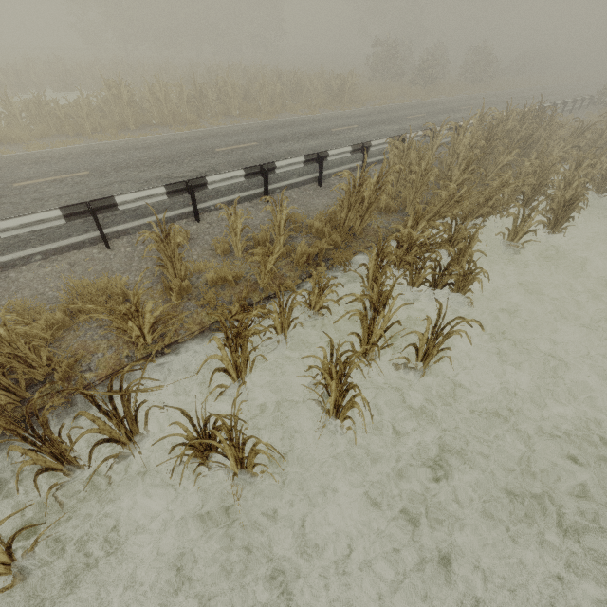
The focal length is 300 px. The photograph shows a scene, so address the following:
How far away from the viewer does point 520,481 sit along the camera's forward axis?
13.2 feet

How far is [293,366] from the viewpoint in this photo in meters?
5.29

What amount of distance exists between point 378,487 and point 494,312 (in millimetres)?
4654

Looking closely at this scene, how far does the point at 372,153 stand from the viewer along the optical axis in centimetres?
1173

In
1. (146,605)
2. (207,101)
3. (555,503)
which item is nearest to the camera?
(146,605)

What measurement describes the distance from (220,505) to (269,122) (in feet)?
52.4

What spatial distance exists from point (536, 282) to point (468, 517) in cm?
613

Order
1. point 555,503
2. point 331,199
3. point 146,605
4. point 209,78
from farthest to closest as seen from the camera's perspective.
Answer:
point 209,78, point 331,199, point 555,503, point 146,605

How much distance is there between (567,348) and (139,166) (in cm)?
1186

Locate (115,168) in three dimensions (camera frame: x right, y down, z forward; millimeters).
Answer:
(-5665, -4067, 9133)

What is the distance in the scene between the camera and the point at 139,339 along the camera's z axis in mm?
4363

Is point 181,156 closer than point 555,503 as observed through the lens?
No

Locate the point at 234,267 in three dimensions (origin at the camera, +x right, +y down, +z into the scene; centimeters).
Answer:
(-137, -71, 605)

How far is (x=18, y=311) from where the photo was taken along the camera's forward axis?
4.55 meters

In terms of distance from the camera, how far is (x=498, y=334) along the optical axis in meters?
6.06

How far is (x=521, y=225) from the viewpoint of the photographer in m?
7.16

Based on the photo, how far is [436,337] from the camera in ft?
14.3

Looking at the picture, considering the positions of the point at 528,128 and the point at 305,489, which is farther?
the point at 528,128

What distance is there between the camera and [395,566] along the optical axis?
334cm

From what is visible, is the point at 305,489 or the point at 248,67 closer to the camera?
the point at 305,489

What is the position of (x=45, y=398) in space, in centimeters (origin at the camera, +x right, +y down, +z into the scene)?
(-338, 125, 398)
